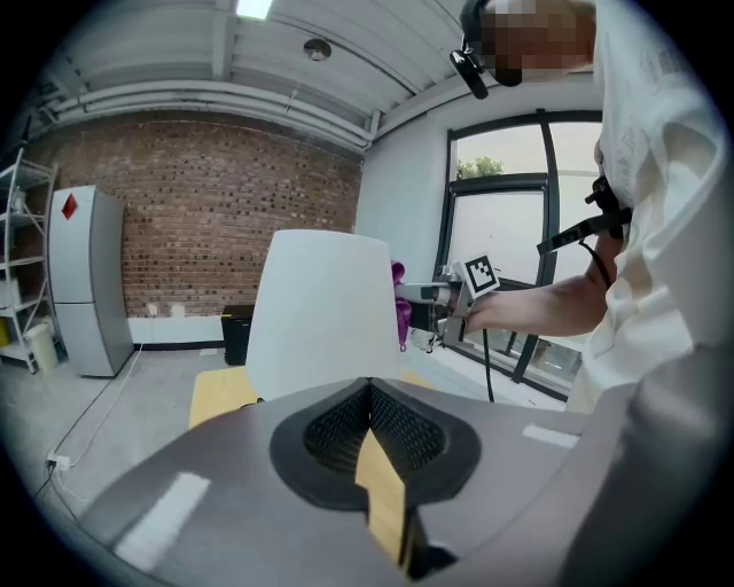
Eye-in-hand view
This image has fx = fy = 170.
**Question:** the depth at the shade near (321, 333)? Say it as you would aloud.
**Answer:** fifteen centimetres

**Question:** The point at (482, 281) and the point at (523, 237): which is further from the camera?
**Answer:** the point at (523, 237)

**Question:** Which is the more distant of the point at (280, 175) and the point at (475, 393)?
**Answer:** the point at (280, 175)

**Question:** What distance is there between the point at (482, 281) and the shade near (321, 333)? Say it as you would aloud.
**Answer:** twenty-five centimetres

